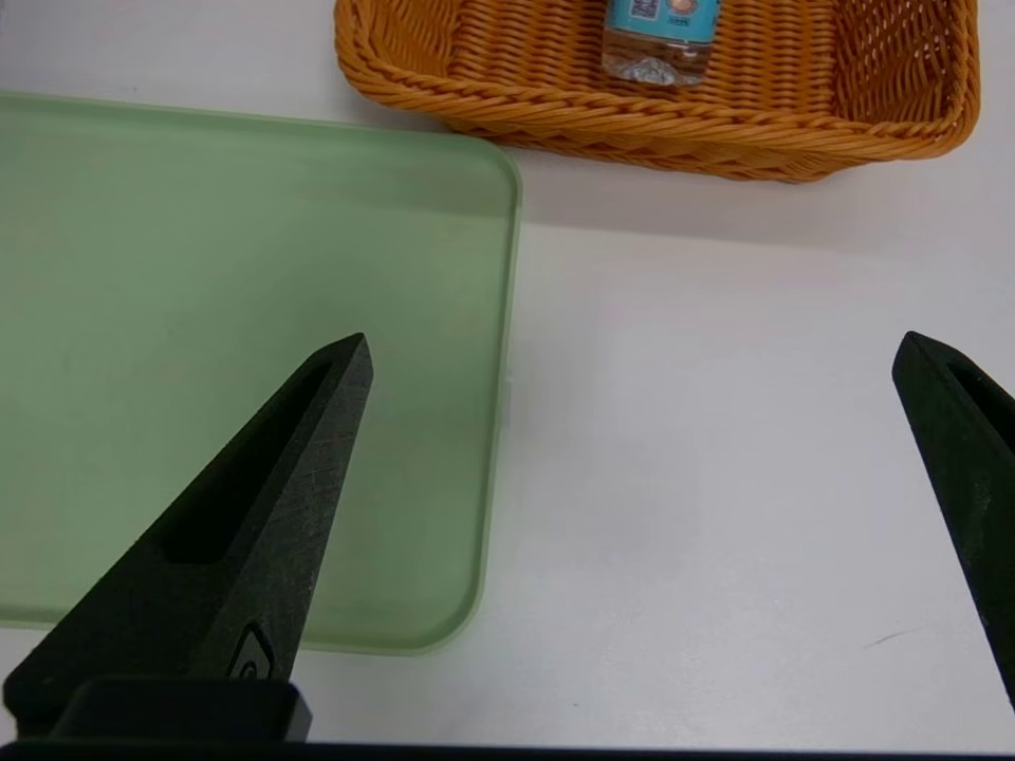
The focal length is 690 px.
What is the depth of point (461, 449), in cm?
34.4
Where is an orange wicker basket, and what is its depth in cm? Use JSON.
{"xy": [835, 91], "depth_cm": 39.6}
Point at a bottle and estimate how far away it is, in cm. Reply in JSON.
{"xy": [647, 45], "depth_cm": 34.7}
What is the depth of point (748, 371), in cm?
36.5
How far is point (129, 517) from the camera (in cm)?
32.7
